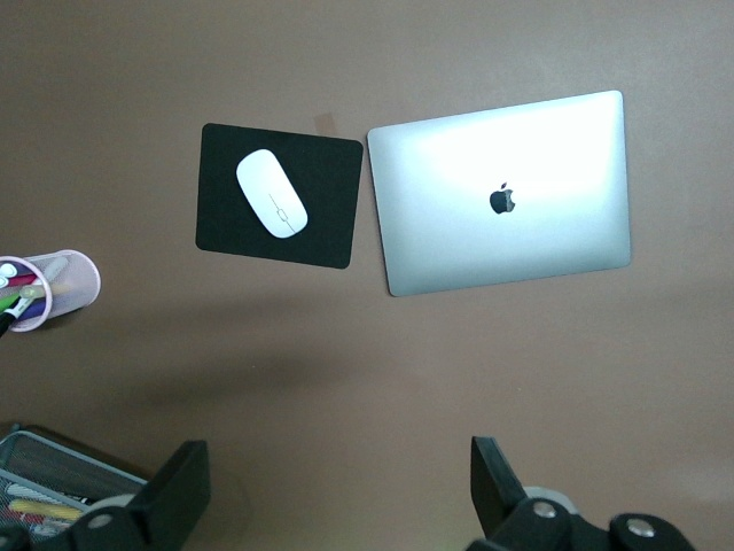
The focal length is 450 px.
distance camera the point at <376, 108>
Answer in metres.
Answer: 0.541 m.
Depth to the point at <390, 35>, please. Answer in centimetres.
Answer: 52.6 cm.
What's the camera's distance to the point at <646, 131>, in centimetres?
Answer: 52.5 cm.
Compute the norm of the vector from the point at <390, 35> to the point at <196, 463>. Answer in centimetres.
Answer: 52.7 cm.
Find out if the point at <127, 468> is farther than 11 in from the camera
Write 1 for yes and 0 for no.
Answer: 1
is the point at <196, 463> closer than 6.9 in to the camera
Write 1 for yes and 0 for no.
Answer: 1
